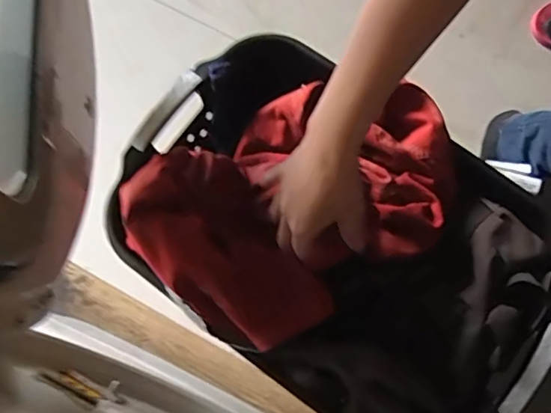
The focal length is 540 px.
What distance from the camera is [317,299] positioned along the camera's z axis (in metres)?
0.605

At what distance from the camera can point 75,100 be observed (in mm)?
636

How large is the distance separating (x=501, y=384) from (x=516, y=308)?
0.091 metres

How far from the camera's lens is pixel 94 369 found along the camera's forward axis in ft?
1.790

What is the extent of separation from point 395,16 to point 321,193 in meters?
0.154

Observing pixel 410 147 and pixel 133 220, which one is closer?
pixel 133 220

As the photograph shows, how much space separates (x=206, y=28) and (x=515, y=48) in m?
0.590

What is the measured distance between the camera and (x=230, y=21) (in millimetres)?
1045

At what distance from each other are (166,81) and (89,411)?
2.334ft

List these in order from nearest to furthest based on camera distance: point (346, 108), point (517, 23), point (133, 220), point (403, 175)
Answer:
point (346, 108), point (133, 220), point (403, 175), point (517, 23)

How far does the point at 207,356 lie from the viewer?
34.39 inches

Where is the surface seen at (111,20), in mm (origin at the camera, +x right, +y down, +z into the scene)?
(-315, -358, 1032)

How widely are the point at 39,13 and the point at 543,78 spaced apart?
3.012 ft

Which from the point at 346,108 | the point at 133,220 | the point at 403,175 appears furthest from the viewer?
the point at 403,175

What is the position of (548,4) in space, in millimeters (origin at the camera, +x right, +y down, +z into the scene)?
(512, -378, 1006)

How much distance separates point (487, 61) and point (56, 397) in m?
0.930

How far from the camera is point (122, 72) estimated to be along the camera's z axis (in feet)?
3.313

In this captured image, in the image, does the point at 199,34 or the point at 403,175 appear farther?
the point at 199,34

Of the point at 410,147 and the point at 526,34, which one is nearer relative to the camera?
the point at 410,147

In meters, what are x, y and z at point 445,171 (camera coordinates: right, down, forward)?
(0.218, -0.045, 0.689)

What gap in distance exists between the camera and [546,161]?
767 millimetres

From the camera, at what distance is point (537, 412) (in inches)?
27.05

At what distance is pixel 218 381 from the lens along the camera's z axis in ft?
2.853
